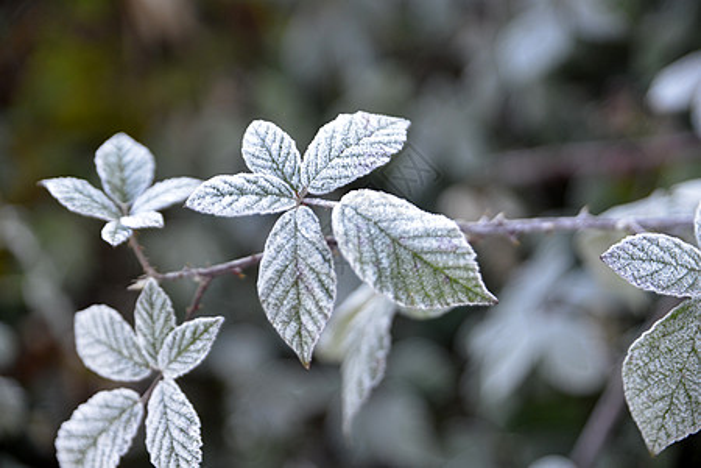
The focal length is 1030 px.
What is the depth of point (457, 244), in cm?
26.9
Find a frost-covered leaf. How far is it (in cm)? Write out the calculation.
Pixel: (298, 281)
Edge pixels: (295, 209), (304, 365)
Apparent span = sqrt((304 - 295)^2 + (365 - 209)^2) = 156 px
Actual span: about 4.1 cm
Depth = focal length * actual span / apparent span = 1030 * 4.1 / 156 = 27.1 cm
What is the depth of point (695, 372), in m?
0.274
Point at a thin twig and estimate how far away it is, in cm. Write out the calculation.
Pixel: (480, 231)
Edge pixels: (158, 273), (690, 217)
Apparent span = sqrt((690 - 158)^2 + (273 - 217)^2) = 535 px
Actual span: about 16.9 cm
Depth = focal length * actual span / apparent span = 1030 * 16.9 / 535 = 32.5 cm
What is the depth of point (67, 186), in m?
0.307
